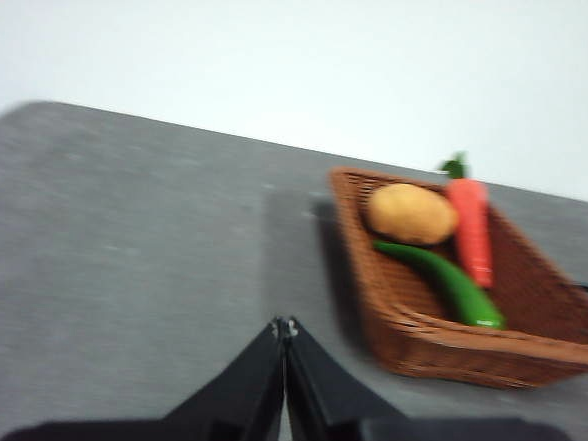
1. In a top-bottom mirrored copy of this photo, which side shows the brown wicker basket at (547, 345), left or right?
right
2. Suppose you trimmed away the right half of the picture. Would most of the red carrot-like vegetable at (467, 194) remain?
no
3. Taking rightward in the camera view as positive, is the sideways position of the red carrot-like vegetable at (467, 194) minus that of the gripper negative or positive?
positive
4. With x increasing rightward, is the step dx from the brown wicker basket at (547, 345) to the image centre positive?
no
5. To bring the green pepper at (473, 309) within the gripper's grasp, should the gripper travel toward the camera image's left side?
no
